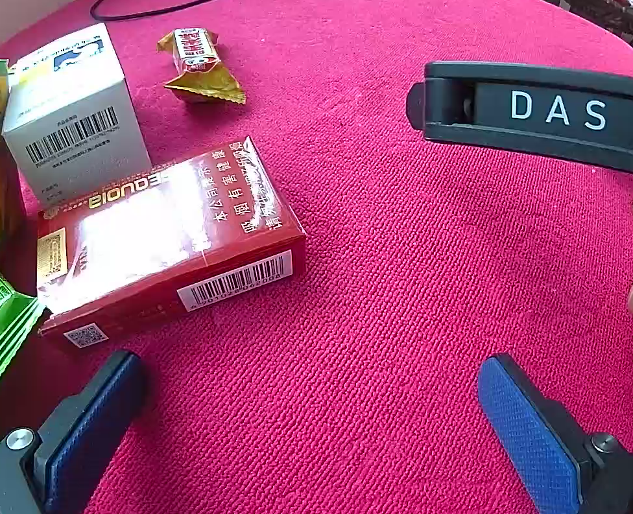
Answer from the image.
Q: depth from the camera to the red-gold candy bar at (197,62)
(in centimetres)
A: ~17 cm.
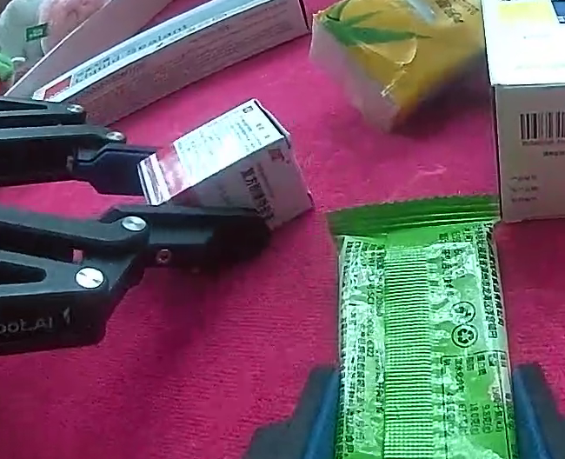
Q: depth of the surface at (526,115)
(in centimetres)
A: ~13 cm.
